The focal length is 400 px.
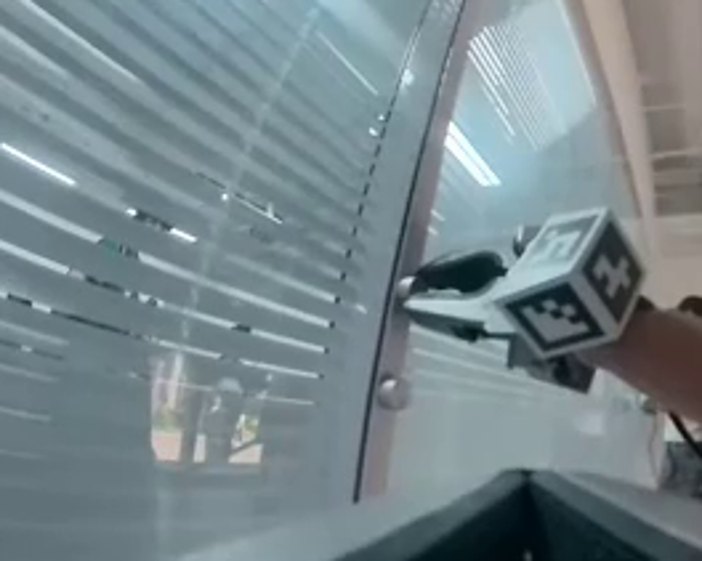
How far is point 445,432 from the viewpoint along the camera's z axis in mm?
490

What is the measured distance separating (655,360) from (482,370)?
346mm

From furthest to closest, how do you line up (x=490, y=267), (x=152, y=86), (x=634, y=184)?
1. (x=634, y=184)
2. (x=490, y=267)
3. (x=152, y=86)

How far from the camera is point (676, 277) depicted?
298.8cm

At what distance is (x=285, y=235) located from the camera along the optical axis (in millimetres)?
350

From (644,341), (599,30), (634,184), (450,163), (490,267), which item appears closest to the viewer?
(644,341)

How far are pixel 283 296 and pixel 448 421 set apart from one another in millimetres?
285

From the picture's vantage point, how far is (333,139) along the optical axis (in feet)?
1.261

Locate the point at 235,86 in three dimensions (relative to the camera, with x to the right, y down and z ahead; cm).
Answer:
(-9.8, -15.0, 31.6)

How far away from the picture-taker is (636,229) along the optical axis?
198.9 centimetres

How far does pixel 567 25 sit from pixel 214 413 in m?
1.363

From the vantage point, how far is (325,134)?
0.378 metres

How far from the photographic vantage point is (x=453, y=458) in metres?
0.498

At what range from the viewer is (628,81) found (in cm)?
189.2

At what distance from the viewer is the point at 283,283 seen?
13.72 inches

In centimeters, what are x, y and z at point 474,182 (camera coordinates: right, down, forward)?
(17.5, -14.6, 56.0)

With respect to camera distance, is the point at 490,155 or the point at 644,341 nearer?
the point at 644,341

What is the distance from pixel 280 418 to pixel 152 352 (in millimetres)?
116

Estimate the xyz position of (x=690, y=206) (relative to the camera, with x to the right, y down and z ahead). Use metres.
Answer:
(3.256, -0.769, 2.950)

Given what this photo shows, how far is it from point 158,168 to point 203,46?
10.0 cm

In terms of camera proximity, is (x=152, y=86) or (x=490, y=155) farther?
(x=490, y=155)

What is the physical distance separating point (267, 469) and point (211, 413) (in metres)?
0.069

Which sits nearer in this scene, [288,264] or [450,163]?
[288,264]
